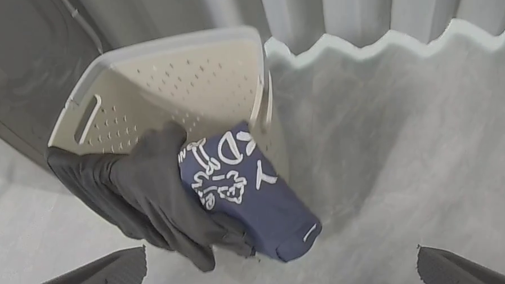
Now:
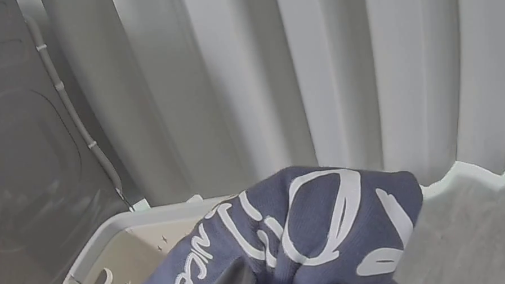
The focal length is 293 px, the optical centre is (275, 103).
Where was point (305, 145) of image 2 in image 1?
[255, 4]
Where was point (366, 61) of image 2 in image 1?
out of view
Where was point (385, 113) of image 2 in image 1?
out of view
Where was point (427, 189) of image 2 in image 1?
[360, 50]
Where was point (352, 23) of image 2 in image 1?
out of view
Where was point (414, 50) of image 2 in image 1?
out of view
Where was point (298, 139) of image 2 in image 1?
out of view
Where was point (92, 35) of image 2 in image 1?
out of view
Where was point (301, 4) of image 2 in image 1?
out of view
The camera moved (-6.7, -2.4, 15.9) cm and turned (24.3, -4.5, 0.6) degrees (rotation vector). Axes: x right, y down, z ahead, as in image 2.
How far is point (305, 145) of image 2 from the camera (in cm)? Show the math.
In image 1: (255, 4)
Lens distortion: small
With the camera's turn undone = (255, 4) rotated by (-24.3, 4.5, -0.6) degrees = (278, 132)
Shift in x = 278 - 305 = -27 px
Pixels from centre = 278 - 275 = 3 px
Depth = (focal length * move right - pixels from centre * move ahead) / shift = (293 * (-6.7) - 3 * 15.9) / (-27) = (-1963.1 - 47.7) / (-27) = -2010.8 / (-27) = 74.5 cm
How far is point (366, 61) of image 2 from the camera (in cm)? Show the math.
In image 1: out of view, so can't triangulate
Depth ≈ 61.5 cm
